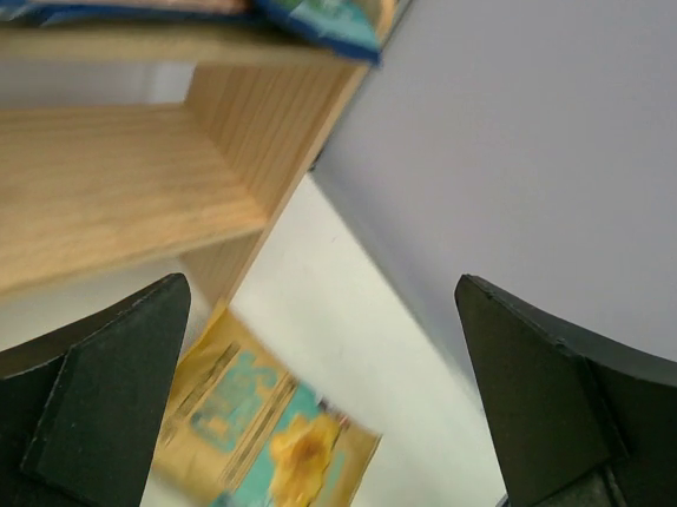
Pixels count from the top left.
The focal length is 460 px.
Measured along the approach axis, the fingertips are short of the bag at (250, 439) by 61 millimetres.
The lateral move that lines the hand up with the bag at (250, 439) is 84 millimetres left.
